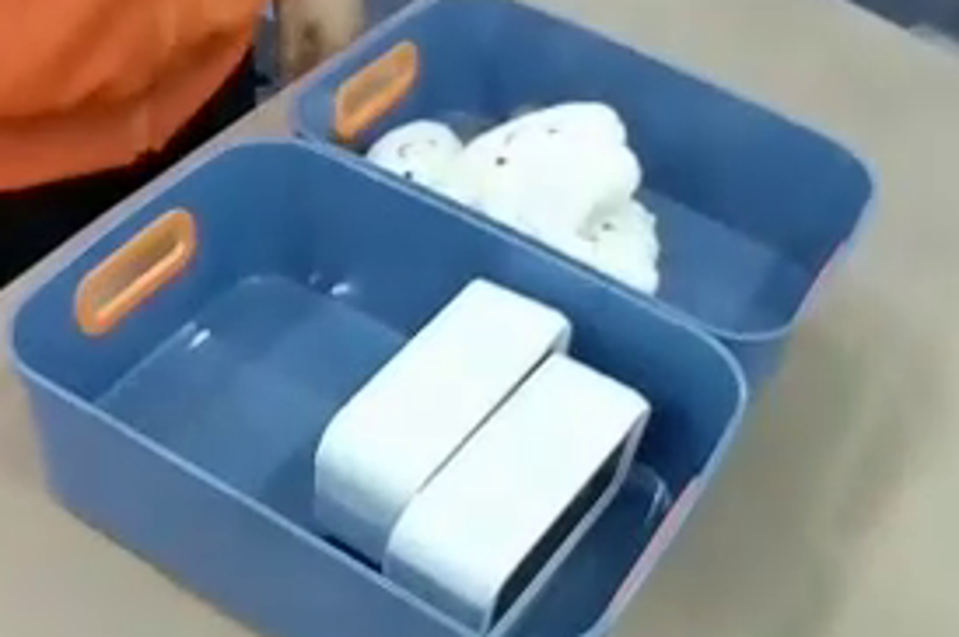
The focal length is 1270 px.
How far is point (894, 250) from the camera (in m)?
0.760
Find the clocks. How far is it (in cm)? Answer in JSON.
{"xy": [435, 397], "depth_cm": 52.1}
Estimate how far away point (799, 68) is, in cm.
88.8
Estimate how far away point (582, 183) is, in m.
0.636
